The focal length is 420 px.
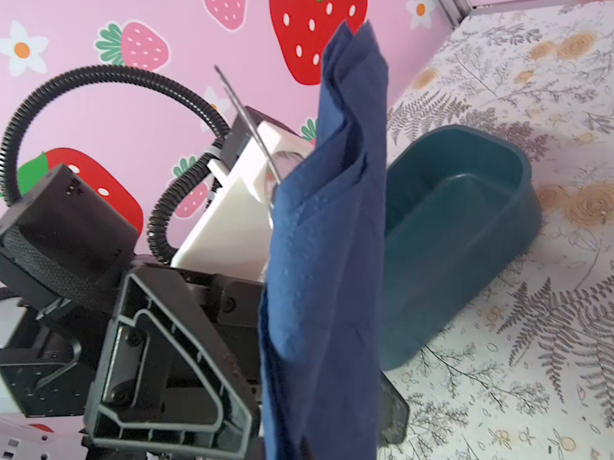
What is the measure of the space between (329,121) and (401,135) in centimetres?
55.8

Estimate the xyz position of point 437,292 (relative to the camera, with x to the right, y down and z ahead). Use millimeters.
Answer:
(109, 49, 359)

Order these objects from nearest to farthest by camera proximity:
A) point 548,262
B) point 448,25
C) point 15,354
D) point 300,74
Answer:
point 15,354, point 548,262, point 300,74, point 448,25

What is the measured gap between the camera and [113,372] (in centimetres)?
15.9

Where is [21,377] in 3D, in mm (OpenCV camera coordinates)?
(-180, 87, 251)

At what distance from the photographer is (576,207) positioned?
383 mm

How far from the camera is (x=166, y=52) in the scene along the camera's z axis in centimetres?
59.4

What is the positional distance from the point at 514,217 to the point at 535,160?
0.121m

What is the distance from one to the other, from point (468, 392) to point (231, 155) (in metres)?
0.278

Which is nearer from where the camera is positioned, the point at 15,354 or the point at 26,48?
the point at 15,354

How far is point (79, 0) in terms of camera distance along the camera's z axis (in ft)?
1.750

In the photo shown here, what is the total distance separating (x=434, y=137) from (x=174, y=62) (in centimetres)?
38.8

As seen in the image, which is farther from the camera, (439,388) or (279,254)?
(439,388)

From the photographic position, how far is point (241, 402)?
125 millimetres

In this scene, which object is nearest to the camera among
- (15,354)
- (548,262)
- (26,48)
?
(15,354)

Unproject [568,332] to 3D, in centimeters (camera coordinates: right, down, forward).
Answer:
(19.7, 7.3, 32.9)

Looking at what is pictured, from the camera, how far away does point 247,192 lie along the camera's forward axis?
193mm

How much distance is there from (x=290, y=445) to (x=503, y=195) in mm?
420

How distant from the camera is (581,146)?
414 millimetres

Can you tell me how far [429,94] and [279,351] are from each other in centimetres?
62.8

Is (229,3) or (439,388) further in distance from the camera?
(229,3)

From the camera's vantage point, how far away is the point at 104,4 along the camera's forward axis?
1.791 ft

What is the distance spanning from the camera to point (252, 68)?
65.0 centimetres
